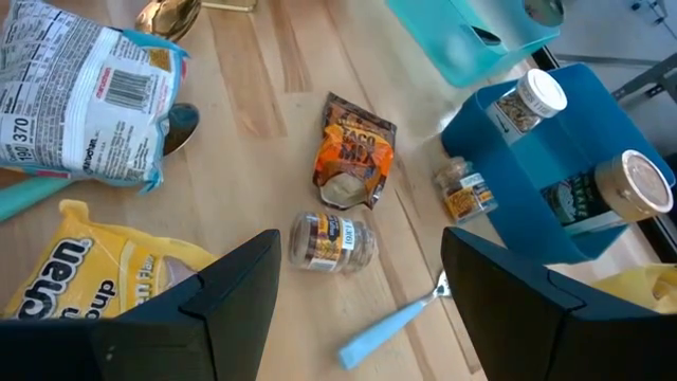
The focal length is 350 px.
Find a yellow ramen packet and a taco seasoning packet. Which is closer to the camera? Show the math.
Yellow ramen packet: pixel (96, 276), depth ≈ 17.3 cm
Taco seasoning packet: pixel (354, 153), depth ≈ 29.6 cm
Compare the depths: 17.3 < 29.6
Closer: yellow ramen packet
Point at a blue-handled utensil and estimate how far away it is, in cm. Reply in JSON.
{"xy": [386, 328], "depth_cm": 25.7}
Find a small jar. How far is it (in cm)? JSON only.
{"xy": [330, 242], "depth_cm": 23.6}
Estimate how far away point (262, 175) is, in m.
0.282
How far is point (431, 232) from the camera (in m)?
0.323
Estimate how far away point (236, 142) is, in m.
0.285
